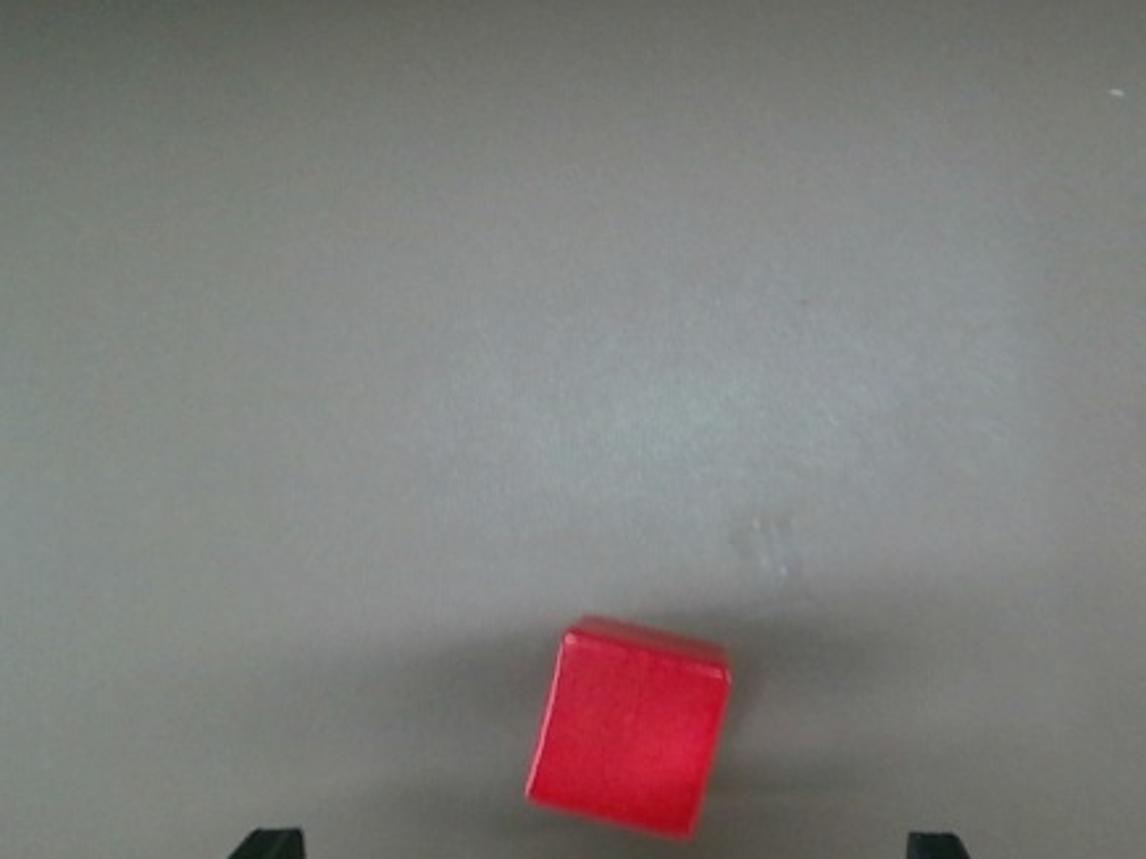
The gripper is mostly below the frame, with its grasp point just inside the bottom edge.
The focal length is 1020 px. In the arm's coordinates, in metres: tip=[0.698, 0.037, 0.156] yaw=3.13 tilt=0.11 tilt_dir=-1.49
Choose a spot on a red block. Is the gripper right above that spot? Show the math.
Red block: at (640, 694)
Where the gripper would land: (642, 706)
Offset right in the image ~ 0.000 m
Offset up in the image ~ 0.004 m
Image right, in the arm's axes = (cos(yaw), sin(yaw)) = (cos(3.13), sin(3.13)) = (-1.000, 0.012)
Image up, in the arm's axes = (-sin(yaw), cos(yaw)) = (-0.012, -1.000)
Move = offset right * image right + offset up * image up = 0.000 * (-1.000, 0.012) + 0.004 * (-0.012, -1.000) = (0.000, -0.004) m
New position = tip + move = (0.698, 0.037) + (0.000, -0.004) = (0.698, 0.033) m
Distance to move = sqrt(0.000**2 + (-0.004)**2) = 0.004 m
Lined up (within 0.02 m)? 0.004 < 0.02, so yes
